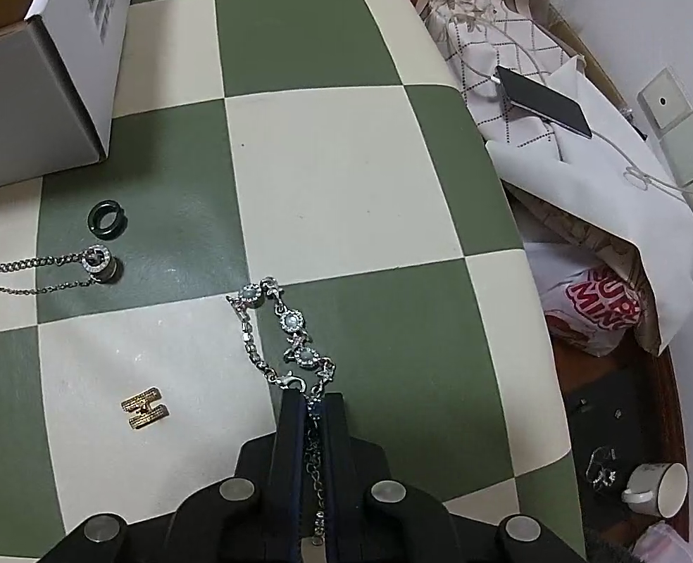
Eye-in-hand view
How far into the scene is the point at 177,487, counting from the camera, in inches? It's roughly 4.4 inches from the lens.
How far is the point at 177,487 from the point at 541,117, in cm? roughly 57.7 centimeters
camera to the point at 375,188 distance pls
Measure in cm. The depth is 15.4 centimeters.
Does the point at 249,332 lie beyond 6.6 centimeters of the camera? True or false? True
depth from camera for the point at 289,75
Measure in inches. It's 6.4 inches away.
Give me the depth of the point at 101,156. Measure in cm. It's roughly 13.5 centimeters from the lens.
